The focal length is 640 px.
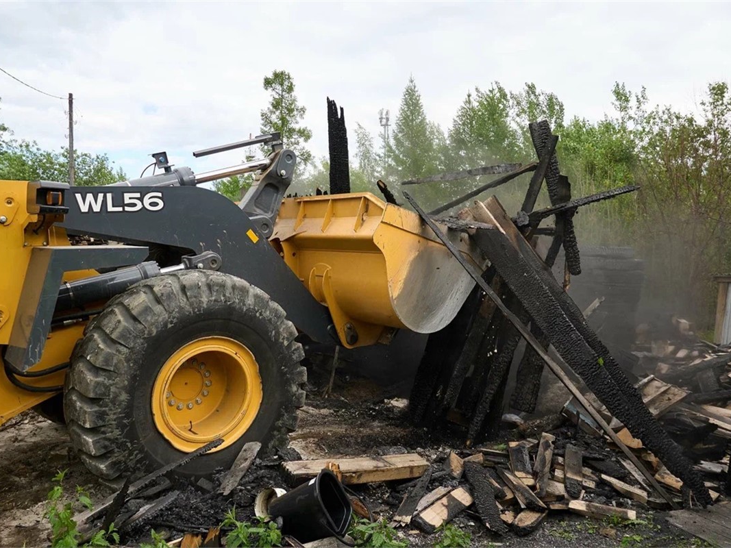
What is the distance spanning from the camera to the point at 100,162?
2906cm

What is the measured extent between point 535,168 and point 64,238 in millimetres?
3730

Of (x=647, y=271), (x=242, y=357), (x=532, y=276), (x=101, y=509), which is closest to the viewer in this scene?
(x=101, y=509)

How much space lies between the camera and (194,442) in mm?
3873

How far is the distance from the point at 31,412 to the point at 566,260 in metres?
4.85

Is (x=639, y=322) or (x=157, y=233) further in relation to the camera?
(x=639, y=322)

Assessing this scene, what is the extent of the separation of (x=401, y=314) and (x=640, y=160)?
10.2m

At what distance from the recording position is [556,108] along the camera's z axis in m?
18.2

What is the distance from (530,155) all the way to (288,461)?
13.3 m

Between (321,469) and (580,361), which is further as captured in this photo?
(580,361)

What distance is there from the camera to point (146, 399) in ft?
11.9

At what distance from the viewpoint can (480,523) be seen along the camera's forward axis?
12.7 feet

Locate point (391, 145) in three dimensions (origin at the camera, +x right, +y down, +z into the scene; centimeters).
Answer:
(75, -372, 1849)

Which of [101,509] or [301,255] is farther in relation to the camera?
[301,255]

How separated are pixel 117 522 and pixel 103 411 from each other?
58 centimetres

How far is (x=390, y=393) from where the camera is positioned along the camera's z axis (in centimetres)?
649

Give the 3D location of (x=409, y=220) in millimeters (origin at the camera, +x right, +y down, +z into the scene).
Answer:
(340, -417, 4950)

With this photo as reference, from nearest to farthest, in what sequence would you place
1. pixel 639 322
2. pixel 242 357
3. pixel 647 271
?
pixel 242 357
pixel 639 322
pixel 647 271

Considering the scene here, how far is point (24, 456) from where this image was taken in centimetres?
458

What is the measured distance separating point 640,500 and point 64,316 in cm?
390

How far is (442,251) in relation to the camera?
517cm

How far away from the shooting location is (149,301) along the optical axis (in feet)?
12.1

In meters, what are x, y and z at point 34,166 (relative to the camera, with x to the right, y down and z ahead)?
(-13.74, -4.45, 26.66)
